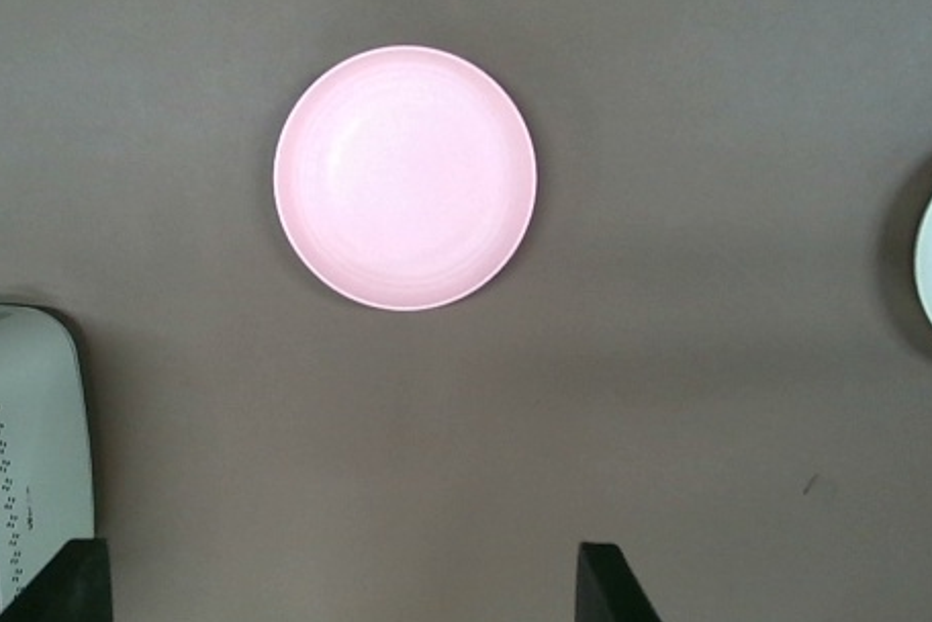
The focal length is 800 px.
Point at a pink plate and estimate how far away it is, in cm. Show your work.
Position in the image: (407, 160)
Edges: (404, 48), (404, 309)
Span in the image = 309 − 48 = 261 px
Actual span ≈ 19.9 cm
Depth = focal length × actual span / span in the image = 800 × 19.9 / 261 = 61.0 cm
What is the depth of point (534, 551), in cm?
66.7
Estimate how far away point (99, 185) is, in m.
0.632
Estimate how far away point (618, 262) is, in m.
0.626
